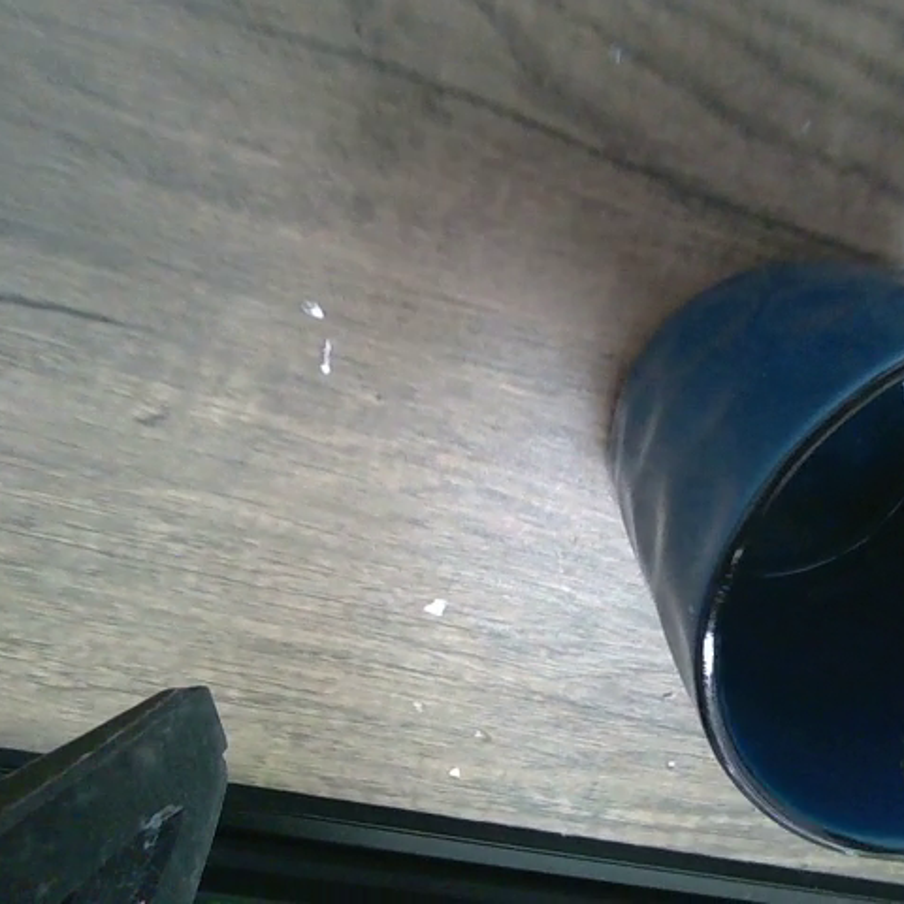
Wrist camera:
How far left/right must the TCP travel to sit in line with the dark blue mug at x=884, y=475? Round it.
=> Right: 8 cm.
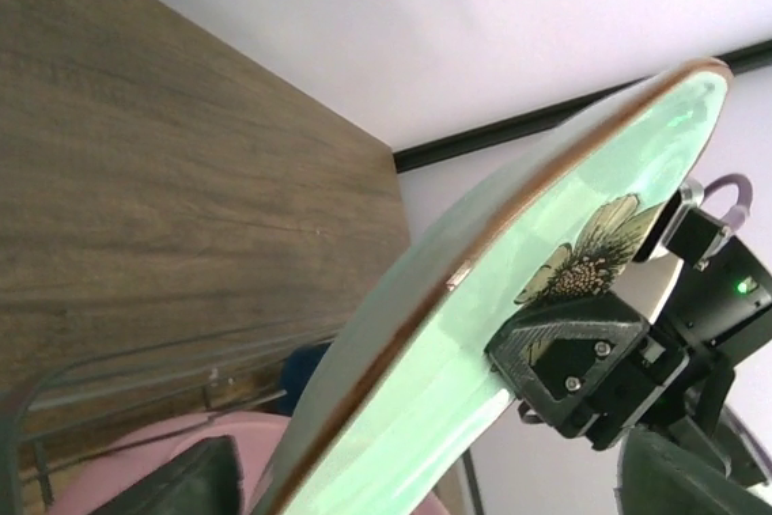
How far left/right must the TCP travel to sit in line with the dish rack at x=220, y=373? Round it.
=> Left: 15 cm.
